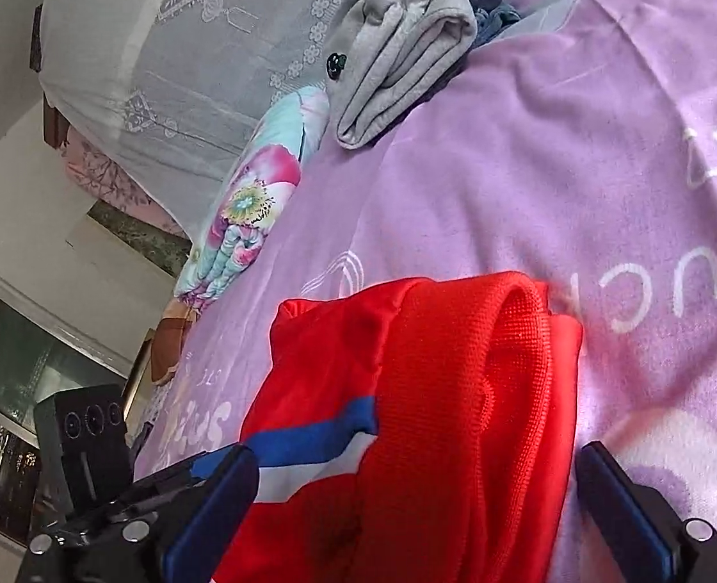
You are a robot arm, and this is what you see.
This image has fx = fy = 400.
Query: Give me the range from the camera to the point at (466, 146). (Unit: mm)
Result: 250 millimeters
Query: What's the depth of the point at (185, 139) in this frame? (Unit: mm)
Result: 1075 millimeters
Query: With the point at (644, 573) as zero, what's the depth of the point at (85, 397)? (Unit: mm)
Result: 182 millimeters
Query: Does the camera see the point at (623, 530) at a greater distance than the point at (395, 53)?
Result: No
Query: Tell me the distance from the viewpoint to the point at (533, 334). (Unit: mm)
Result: 100 millimeters
